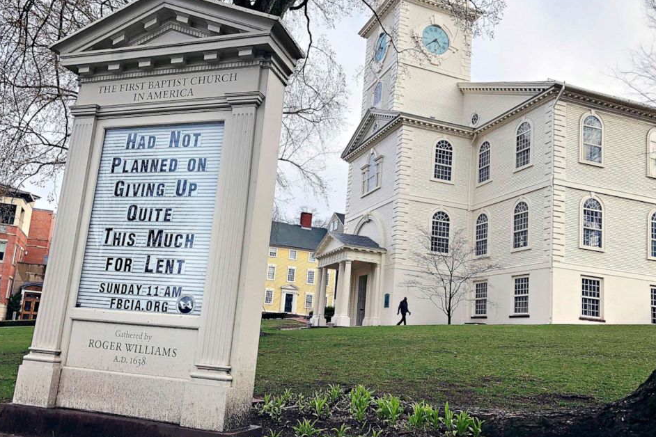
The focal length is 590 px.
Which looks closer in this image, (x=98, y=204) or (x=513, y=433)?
(x=513, y=433)

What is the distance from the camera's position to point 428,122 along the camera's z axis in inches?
1204

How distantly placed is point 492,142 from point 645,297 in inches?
394

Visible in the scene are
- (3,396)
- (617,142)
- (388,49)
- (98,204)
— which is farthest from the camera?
(388,49)

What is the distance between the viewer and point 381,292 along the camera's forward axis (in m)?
29.9

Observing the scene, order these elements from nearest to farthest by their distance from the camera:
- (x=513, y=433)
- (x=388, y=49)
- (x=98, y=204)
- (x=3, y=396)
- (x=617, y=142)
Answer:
(x=513, y=433) < (x=98, y=204) < (x=3, y=396) < (x=617, y=142) < (x=388, y=49)

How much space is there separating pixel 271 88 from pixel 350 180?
3166cm

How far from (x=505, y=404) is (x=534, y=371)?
8.56 ft

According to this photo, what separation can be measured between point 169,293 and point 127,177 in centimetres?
153

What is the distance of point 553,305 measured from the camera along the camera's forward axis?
23549mm

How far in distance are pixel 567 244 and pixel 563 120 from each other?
5331 millimetres

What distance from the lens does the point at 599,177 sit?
25.7m

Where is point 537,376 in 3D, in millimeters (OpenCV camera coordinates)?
(3148, 2365, 8882)

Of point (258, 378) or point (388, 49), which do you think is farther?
point (388, 49)

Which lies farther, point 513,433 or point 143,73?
point 143,73

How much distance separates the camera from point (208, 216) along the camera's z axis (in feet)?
20.1

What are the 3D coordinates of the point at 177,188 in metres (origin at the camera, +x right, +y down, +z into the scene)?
(-1.63, -0.32, 6.39)

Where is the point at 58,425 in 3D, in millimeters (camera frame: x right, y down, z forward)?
(-2704, 2075, 5918)

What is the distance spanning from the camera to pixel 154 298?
6.12 meters

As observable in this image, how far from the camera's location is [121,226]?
6.52 meters

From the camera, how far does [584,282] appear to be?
24.6 meters

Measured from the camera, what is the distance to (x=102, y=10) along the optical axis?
13327 millimetres

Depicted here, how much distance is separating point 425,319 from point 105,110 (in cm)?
2415
